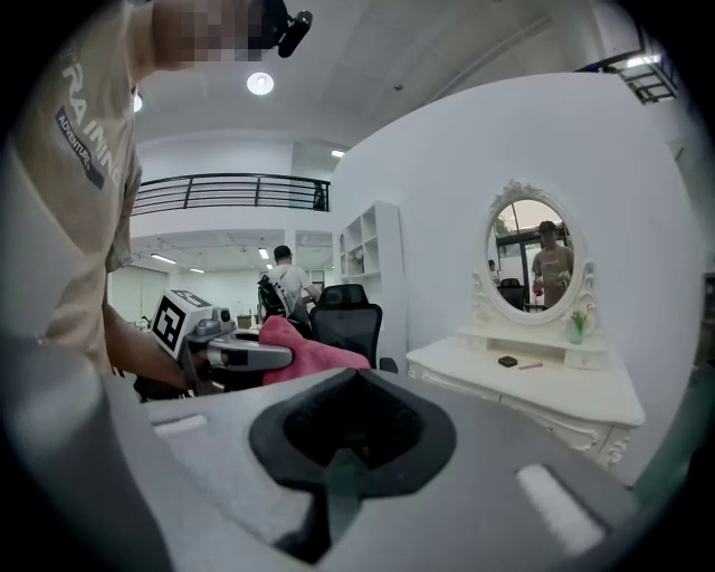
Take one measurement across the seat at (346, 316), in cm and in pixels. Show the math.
True size ≈ 49.7 cm
Edge pixels: (317, 303), (379, 331)
Size in pixels = √((379 - 317)² + (331 - 303)²) = 68 px
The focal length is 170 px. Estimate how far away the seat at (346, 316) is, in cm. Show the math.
Depth = focal length × true size / size in pixels = 170 × 49.7 / 68 = 124.2 cm
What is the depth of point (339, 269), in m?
2.431
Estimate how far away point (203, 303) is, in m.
0.189
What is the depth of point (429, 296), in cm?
128.5
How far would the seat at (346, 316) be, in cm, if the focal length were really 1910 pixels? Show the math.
Depth = focal length × true size / size in pixels = 1910 × 49.7 / 68 = 1396.0 cm
